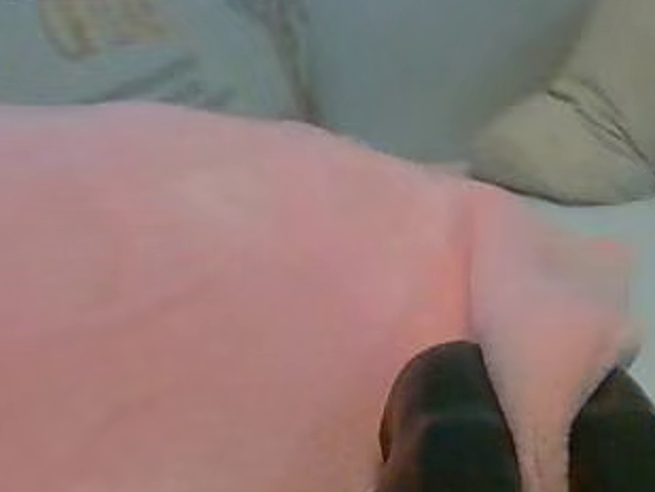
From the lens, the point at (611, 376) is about 7.8 cm away.
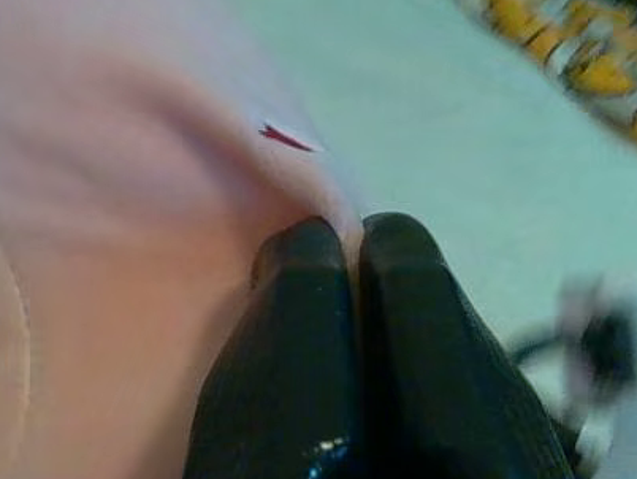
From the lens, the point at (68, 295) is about 10.9 cm away.
